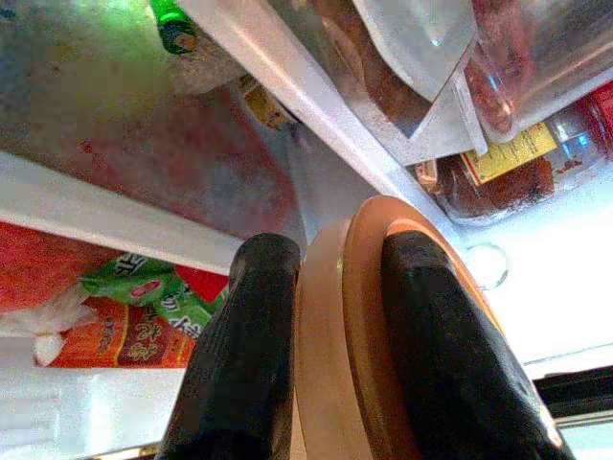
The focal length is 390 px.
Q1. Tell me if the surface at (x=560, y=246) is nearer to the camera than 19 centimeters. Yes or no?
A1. no

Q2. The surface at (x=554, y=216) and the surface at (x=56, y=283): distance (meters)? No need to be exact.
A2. That's roughly 0.47 meters.

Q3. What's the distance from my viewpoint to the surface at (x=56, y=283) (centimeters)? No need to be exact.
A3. 36 centimeters or so.

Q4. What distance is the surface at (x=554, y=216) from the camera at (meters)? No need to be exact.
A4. Maybe 0.37 meters.

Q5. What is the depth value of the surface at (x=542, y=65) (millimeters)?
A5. Around 193 millimeters.

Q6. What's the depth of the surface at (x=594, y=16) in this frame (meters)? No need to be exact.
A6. The depth is 0.18 meters.

